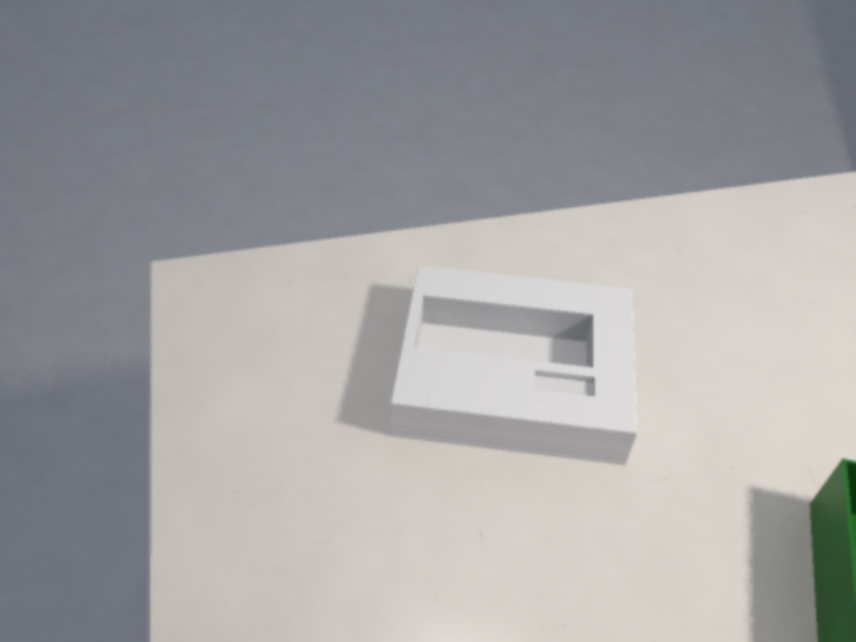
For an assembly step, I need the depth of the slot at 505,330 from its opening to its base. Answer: About 3.3 cm.
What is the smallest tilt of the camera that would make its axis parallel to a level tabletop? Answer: About 48°.
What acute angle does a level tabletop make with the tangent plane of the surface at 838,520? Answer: About 90°.
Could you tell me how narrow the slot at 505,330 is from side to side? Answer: About 5.3 cm.
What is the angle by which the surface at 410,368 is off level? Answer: About 0°.
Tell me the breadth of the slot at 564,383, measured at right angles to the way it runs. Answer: About 1.8 cm.
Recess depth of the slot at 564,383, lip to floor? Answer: About 0.7 cm.
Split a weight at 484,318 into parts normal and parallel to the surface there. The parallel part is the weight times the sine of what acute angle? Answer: About 90°.
